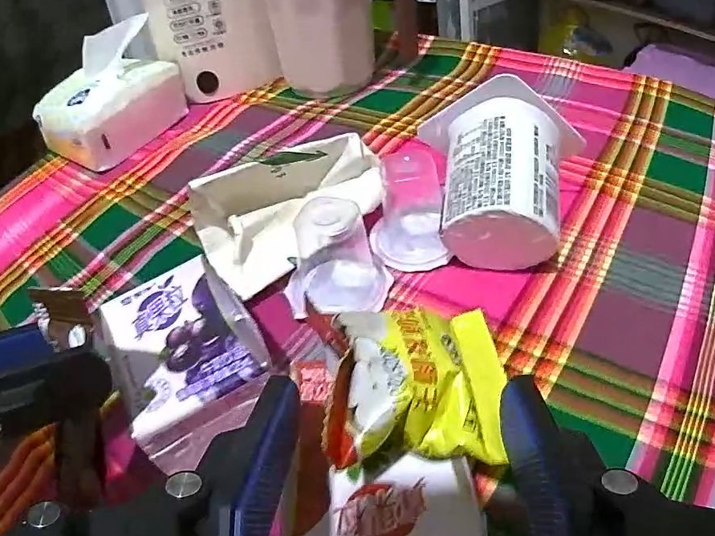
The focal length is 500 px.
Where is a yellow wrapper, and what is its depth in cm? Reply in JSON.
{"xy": [428, 376], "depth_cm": 11.4}
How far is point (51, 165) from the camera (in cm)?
35.5
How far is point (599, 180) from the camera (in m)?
0.25
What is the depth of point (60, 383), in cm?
10.7
